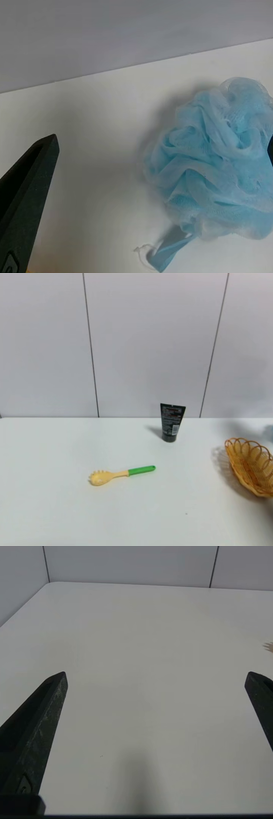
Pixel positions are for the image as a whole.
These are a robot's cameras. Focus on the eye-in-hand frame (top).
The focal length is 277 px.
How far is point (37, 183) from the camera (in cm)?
9.5
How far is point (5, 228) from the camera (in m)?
0.072
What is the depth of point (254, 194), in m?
0.186
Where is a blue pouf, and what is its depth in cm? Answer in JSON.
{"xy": [230, 166], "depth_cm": 18.7}
